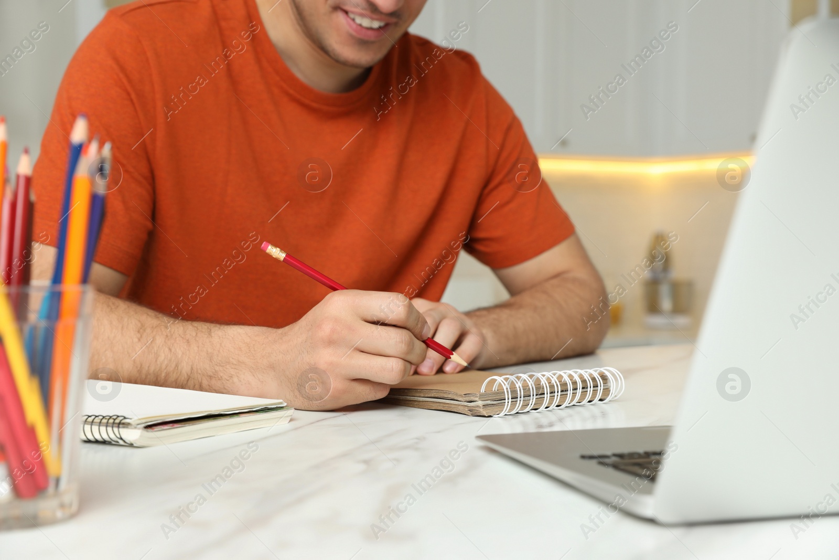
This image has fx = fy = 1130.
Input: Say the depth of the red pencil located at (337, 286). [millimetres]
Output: Estimated at 927 mm.
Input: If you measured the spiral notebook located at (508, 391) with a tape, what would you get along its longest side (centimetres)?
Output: 18.6 cm or so.
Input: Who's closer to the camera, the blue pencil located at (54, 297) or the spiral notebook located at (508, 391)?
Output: The blue pencil is nearer the lens.
